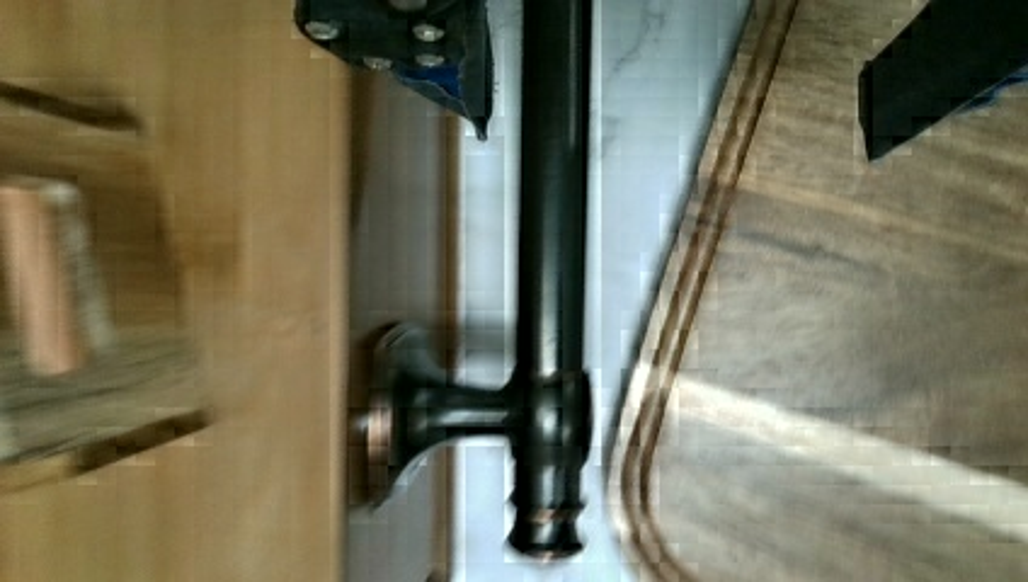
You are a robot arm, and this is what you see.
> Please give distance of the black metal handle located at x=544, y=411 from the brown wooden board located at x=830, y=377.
0.119 meters
